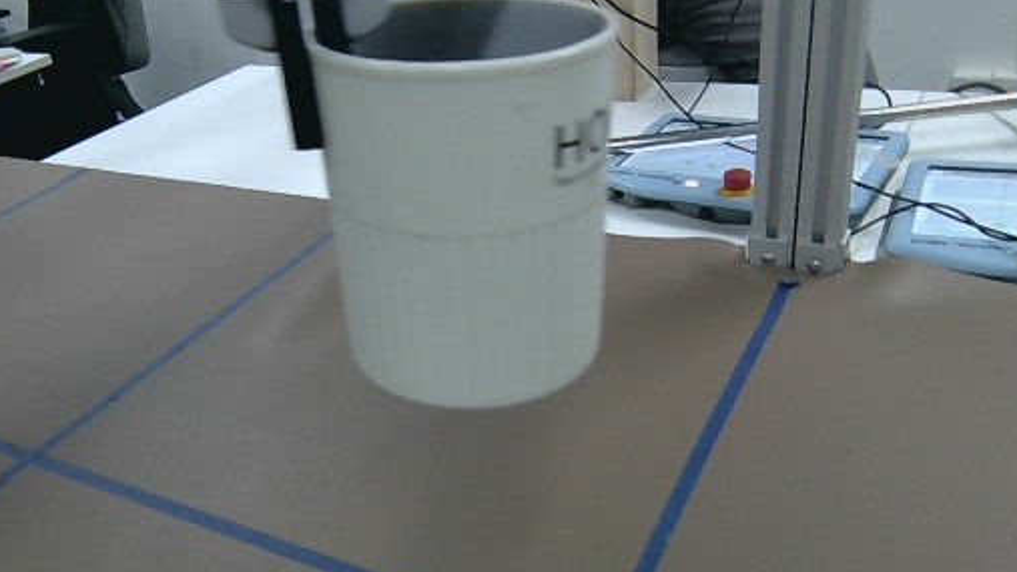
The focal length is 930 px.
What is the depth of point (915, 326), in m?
0.608
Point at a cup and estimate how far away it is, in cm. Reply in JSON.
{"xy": [464, 111], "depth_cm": 24.1}
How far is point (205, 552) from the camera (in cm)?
51.0
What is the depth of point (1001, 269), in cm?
79.0
